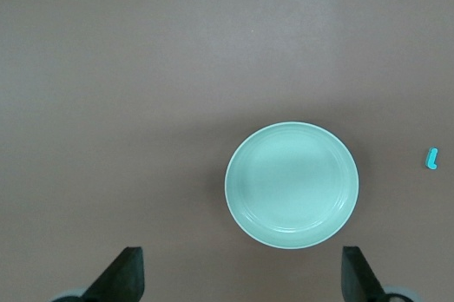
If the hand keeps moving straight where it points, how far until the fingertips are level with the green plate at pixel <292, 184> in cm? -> 34.8 centimetres
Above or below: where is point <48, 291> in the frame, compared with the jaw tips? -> below
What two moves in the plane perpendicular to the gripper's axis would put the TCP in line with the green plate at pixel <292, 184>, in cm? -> 5.1 centimetres to the right / 5.6 centimetres down
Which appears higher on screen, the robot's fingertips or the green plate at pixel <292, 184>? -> the green plate at pixel <292, 184>
